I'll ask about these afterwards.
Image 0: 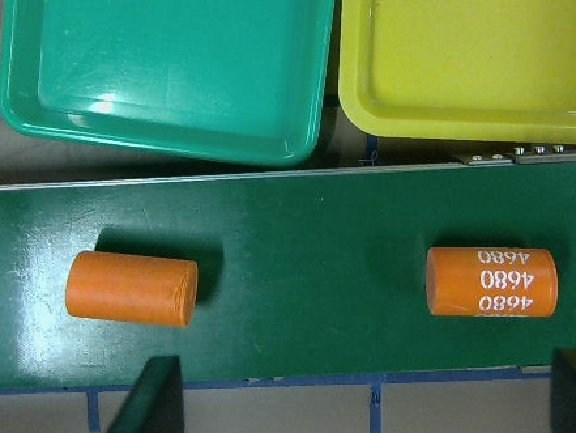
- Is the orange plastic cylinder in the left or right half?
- right
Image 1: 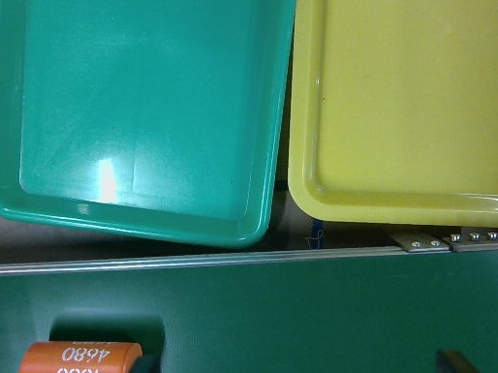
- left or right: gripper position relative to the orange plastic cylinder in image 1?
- right
